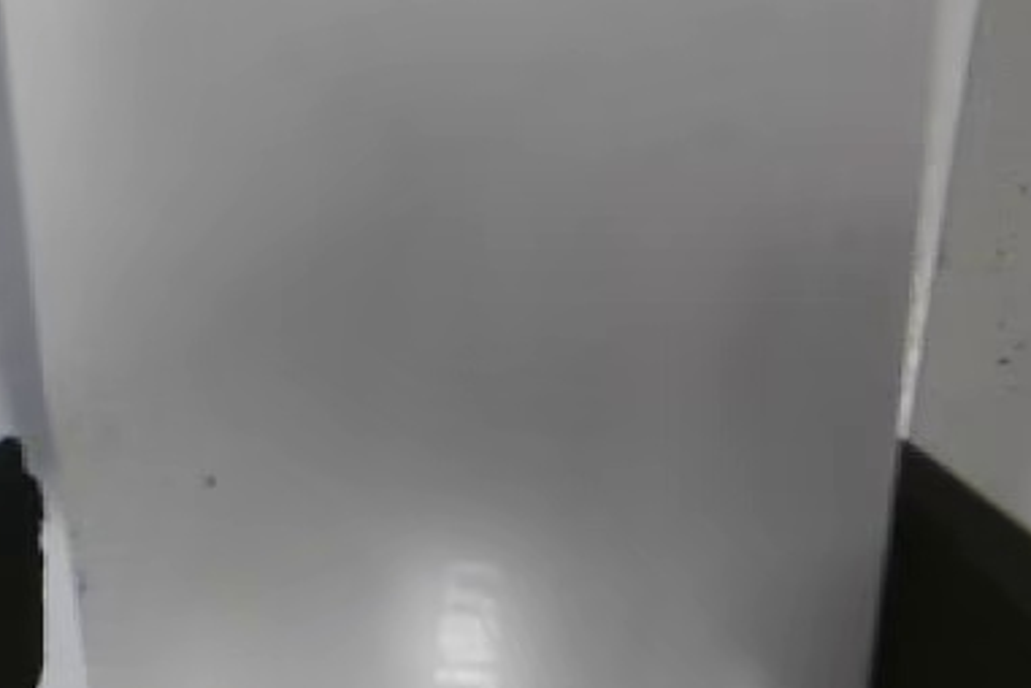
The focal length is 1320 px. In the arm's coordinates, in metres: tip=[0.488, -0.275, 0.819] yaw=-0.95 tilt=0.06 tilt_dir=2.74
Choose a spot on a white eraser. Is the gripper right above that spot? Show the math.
White eraser: pixel (464, 323)
Spot straight below the gripper: (426, 524)
Offset right in the picture ≈ 0.003 m
Offset up in the picture ≈ 0.028 m
Picture right, in the arm's axes = (cos(yaw), sin(yaw)) = (cos(-0.95), sin(-0.95)) = (0.582, -0.813)
Picture up, in the arm's axes = (-sin(yaw), cos(yaw)) = (0.813, 0.582)
Move = offset right × picture right + offset up × picture up = 0.003 × (0.582, -0.813) + 0.028 × (0.813, 0.582) = (0.025, 0.014) m
Target = tip + move = (0.488, -0.275) + (0.025, 0.014) = (0.513, -0.261) m
Distance to move = √(0.025² + 0.014²) = 0.029 m
Lined up (within 0.02 m)? 0.029 ≥ 0.02, so no
